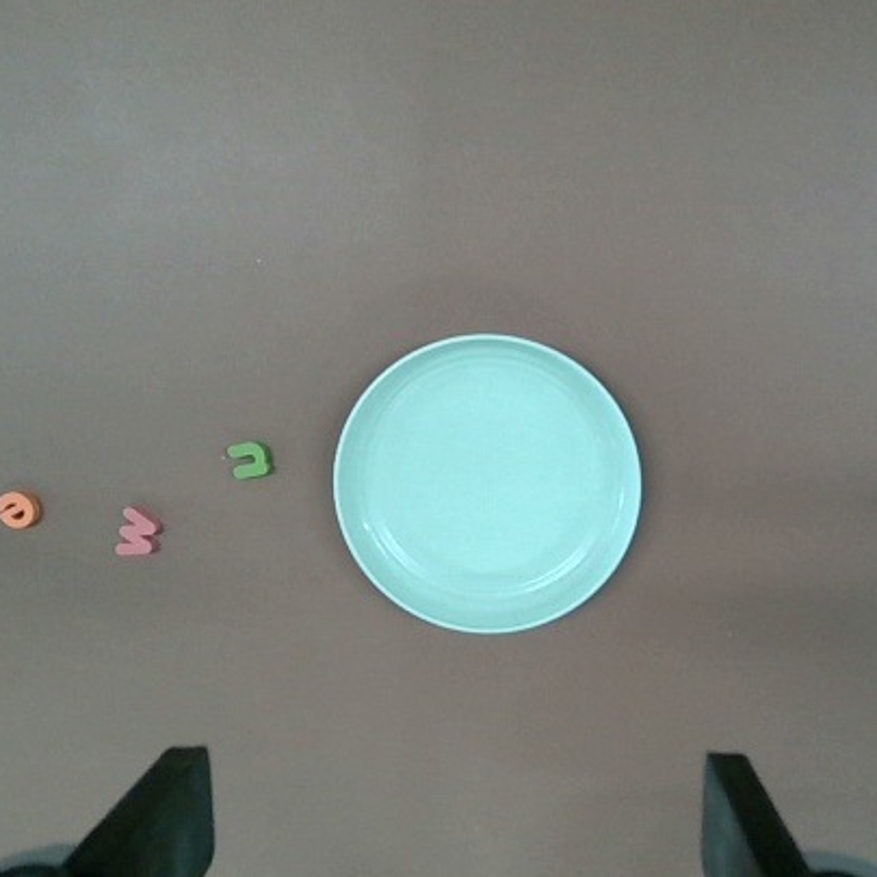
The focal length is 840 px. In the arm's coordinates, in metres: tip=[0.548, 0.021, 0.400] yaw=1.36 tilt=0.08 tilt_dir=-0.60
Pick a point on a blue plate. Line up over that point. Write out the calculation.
Blue plate: pixel (488, 464)
Going straight down, the gripper lands at: (516, 442)
Offset right in the picture: about -0.019 m
Offset up in the picture: about -0.014 m
Picture right, in the arm's axes = (cos(yaw), sin(yaw)) = (cos(1.36), sin(1.36)) = (0.209, 0.978)
Picture up, in the arm's axes = (-sin(yaw), cos(yaw)) = (-0.978, 0.209)
Move = offset right * picture right + offset up * picture up = -0.019 * (0.209, 0.978) + (-0.014) * (-0.978, 0.209) = (0.010, -0.022) m
Goal = tip + move = (0.548, 0.021) + (0.010, -0.022) = (0.558, -0.001) m
Length of the move = sqrt(0.010^2 + (-0.022)^2) = 0.024 m
Lined up before moving (within 0.02 m)? 0.024 >= 0.02, so no
